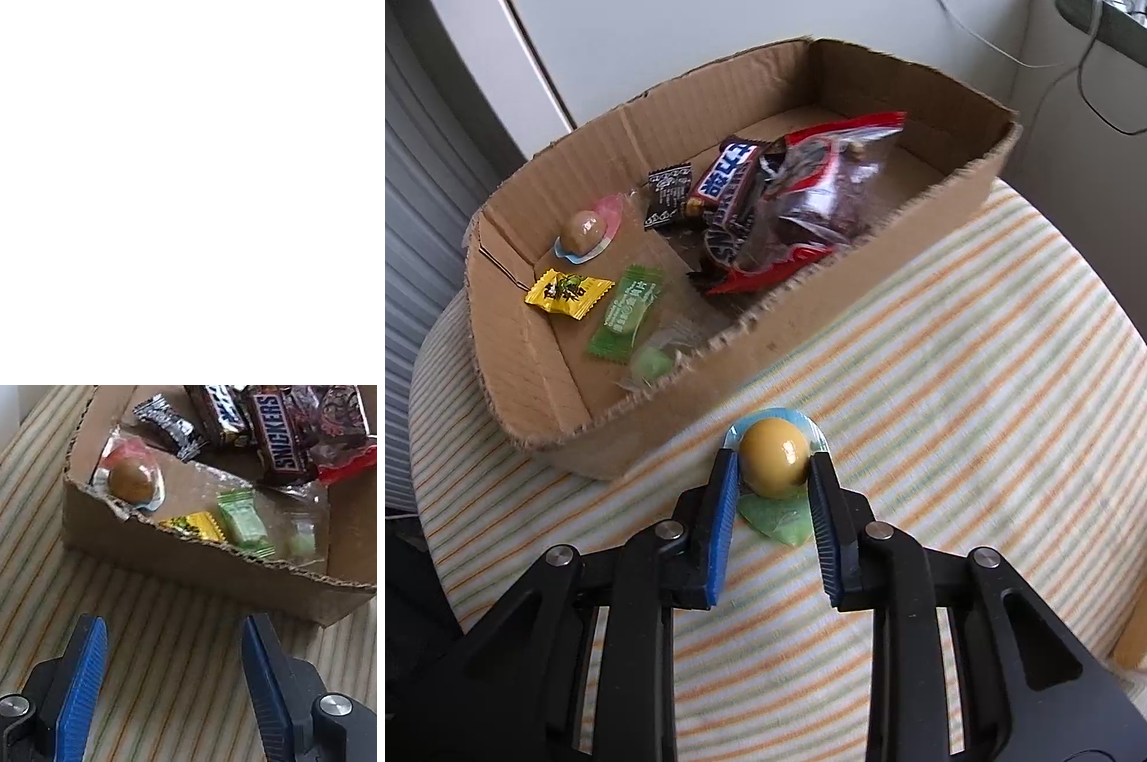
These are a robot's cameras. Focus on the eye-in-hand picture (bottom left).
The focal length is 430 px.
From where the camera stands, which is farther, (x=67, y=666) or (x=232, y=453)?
(x=232, y=453)

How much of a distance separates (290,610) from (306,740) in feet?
0.505

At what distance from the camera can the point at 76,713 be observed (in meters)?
0.087

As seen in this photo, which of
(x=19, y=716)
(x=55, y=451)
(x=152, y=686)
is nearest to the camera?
(x=19, y=716)

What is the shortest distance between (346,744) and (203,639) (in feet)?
0.504

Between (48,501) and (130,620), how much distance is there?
3.23 inches

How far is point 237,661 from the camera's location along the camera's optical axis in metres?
0.223

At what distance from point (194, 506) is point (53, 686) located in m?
0.172

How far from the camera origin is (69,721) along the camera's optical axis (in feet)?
0.268

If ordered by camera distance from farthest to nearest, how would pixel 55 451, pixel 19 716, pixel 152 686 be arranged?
1. pixel 55 451
2. pixel 152 686
3. pixel 19 716

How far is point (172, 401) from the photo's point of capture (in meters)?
0.276

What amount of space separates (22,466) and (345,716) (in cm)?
22.2

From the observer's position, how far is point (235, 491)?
0.253 meters

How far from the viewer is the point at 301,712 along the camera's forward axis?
0.267 feet

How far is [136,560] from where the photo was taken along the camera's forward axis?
210mm

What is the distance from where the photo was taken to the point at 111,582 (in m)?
0.221

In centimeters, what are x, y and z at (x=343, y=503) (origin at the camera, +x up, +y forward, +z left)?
(4.3, 25.7, -10.0)

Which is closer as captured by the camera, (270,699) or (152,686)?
(270,699)

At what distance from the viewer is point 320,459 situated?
0.248m

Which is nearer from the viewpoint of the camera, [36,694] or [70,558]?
[36,694]

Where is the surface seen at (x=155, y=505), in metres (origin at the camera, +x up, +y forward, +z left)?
(0.038, 0.233, 0.018)

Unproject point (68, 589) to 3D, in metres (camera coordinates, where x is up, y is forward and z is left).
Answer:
(-0.009, 0.213, 0.061)
